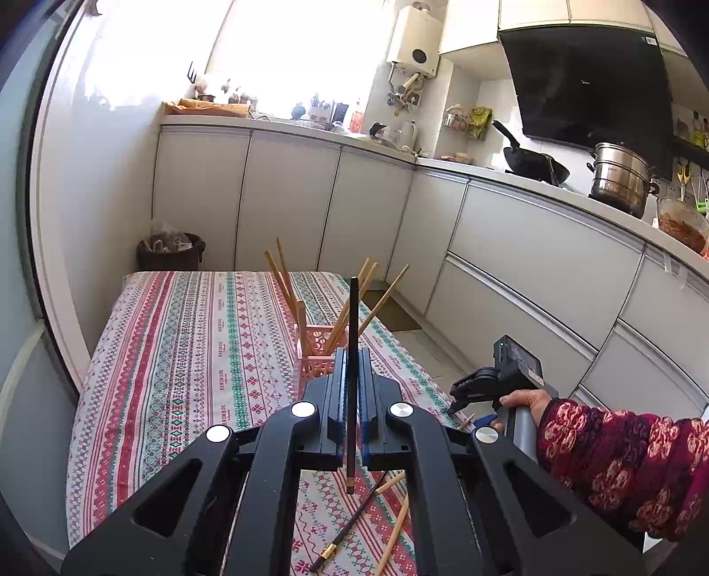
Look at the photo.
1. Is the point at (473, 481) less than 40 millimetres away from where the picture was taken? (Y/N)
N.
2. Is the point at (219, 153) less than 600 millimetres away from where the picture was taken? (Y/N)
N.
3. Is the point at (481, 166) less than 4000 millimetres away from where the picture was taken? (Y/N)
Y.
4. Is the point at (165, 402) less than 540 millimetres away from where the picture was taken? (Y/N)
Y.
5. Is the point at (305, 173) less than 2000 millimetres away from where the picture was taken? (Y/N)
Y.
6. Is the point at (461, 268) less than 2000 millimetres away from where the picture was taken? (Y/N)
Y.
